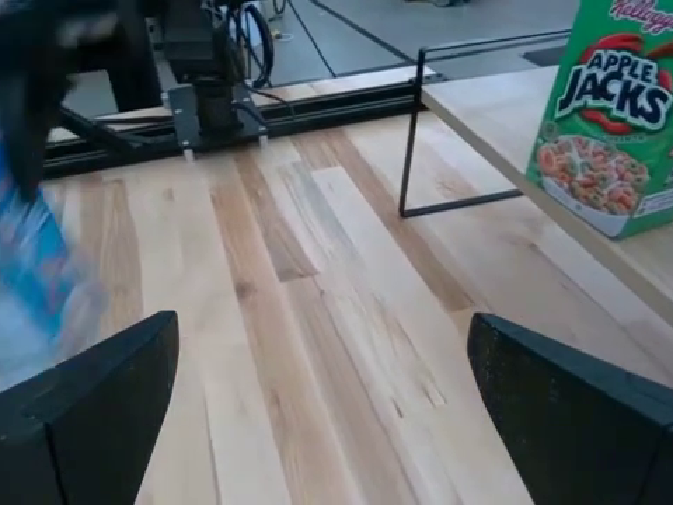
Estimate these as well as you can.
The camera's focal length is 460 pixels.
Question: gripper pushed 3.9 inches where it points... still short of the box seen at (x=633, y=135)?
Options: No | Yes
Answer: Yes

Question: How far must the end effector travel sideways and vertically to aim directly at the box seen at (x=633, y=135)?
Options: left 6 inches; up 1 inch | left 6 inches; down 1 inch | right 6 inches; down 1 inch | right 6 inches; up 1 inch
Answer: right 6 inches; up 1 inch

